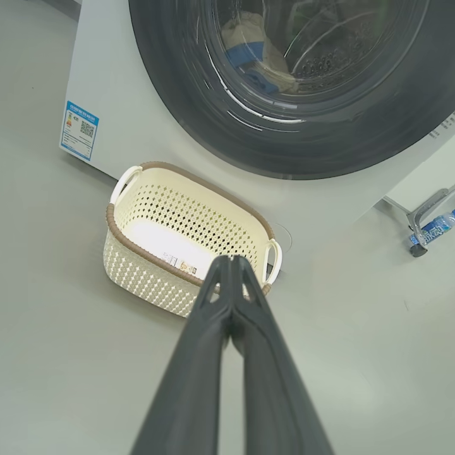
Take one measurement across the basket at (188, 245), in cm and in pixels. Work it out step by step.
Physical size: about 26.1 cm
Opposite edges: (158, 306), (218, 187)
Size in pixels = sqrt((218 - 158)^2 + (306 - 187)^2) = 133 px
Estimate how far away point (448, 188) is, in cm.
126.7
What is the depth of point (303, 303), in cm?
77.6
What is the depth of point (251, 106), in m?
0.530
